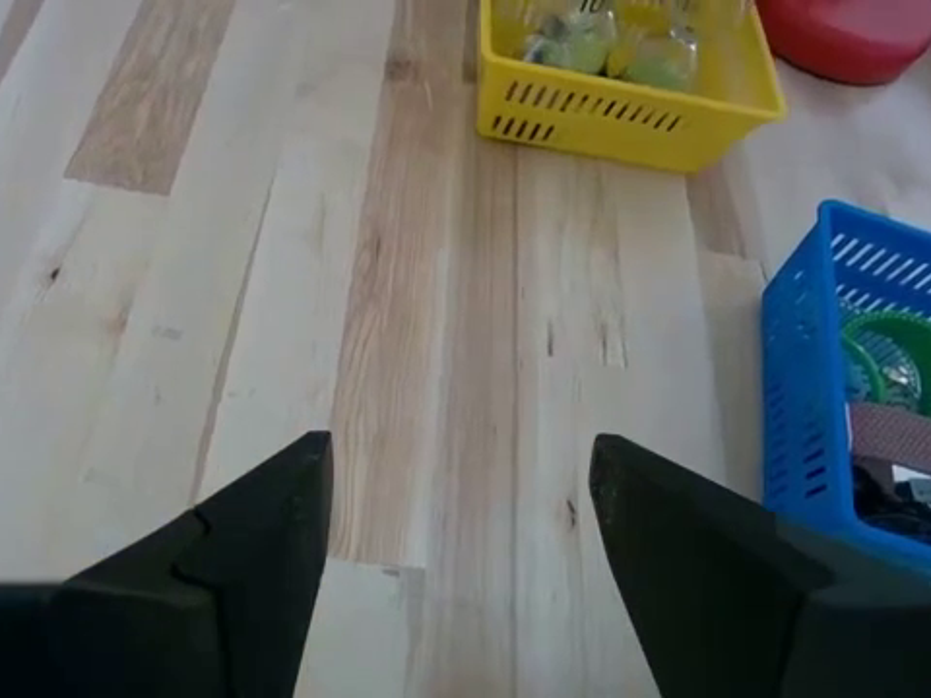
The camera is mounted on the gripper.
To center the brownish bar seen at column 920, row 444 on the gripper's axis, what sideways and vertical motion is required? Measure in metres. Move the gripper 0.178 m right and 0.056 m down.
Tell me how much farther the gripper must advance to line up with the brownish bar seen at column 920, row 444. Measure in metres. It's 0.107 m.
